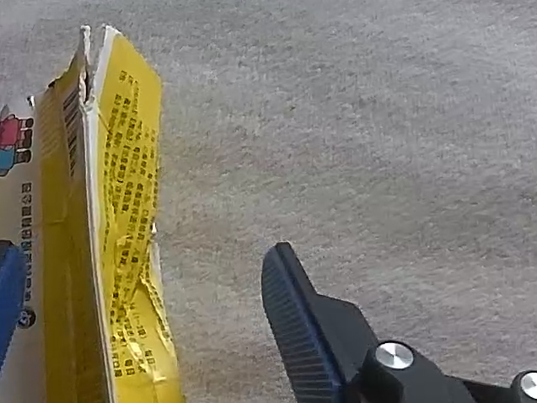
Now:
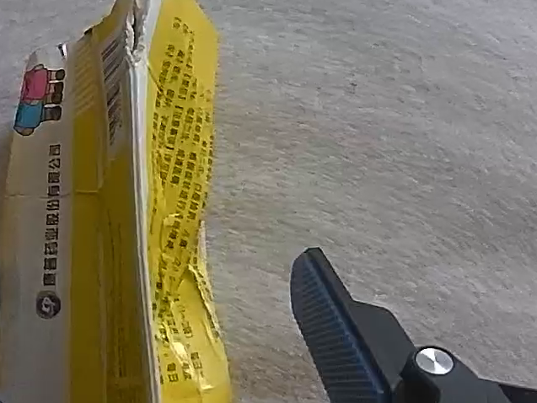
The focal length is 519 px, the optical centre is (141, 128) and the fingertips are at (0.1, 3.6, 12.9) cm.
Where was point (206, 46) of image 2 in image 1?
[150, 92]
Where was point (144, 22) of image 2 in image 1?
[94, 76]
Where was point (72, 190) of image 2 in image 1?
[42, 221]
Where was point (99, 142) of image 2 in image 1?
[63, 179]
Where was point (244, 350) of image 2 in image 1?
[197, 354]
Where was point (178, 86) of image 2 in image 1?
[125, 129]
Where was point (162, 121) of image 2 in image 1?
[112, 159]
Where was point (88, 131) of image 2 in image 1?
[54, 171]
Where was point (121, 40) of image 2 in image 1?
[77, 92]
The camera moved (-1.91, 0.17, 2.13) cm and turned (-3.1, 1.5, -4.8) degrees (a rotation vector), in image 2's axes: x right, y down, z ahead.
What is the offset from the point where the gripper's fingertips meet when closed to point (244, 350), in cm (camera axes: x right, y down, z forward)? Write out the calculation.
Same point in image 1: (197, 354)
Lens distortion: noticeable, but triangulation still works here
With the camera's turn undone = (197, 354) rotated by (3.1, -1.5, 4.8) degrees = (165, 324)
Parallax in x = 165 − 244 = -79 px
Pixels from centre = 165 − 141 = 24 px
Depth = (focal length × move right − pixels from centre × move ahead) / parallax = (519 × (-1.91) − 24 × 2.13) / (-79) = (-991.29 − 51.12) / (-79) = -1042.41 / (-79) = 13.2 cm
Right of the camera ≈ 2.8 cm
Down from the camera ≈ 6.1 cm
Offset = (right, down, depth) − fingertips = (2.8, 6.1, 13.2) − (0.1, 3.6, 12.9) = (2.7, 2.5, 0.3) cm
Between the fingers? no
